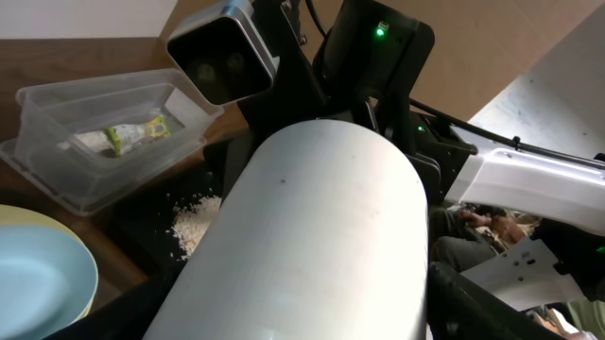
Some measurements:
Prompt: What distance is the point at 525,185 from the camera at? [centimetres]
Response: 26.4cm

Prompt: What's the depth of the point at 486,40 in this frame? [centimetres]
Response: 73.2cm

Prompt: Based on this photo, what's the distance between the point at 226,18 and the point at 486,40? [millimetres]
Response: 803mm

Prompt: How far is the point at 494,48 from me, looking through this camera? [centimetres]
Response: 73.6cm

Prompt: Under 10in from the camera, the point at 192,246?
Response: no

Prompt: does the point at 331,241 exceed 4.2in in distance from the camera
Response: no

